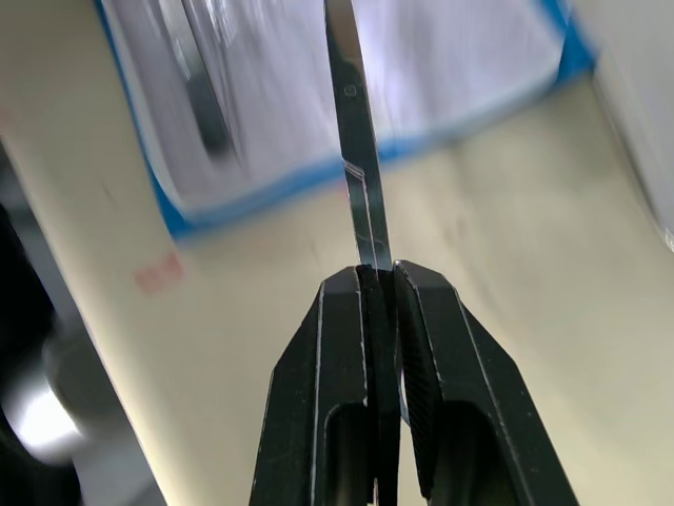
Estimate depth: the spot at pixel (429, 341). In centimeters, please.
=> 6.6
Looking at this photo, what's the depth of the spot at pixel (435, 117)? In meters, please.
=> 0.177
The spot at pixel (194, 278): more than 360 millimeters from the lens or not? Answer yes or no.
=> No.
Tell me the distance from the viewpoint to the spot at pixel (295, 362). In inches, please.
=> 2.6
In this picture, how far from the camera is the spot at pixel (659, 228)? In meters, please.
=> 0.182
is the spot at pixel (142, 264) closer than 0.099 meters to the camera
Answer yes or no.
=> No.
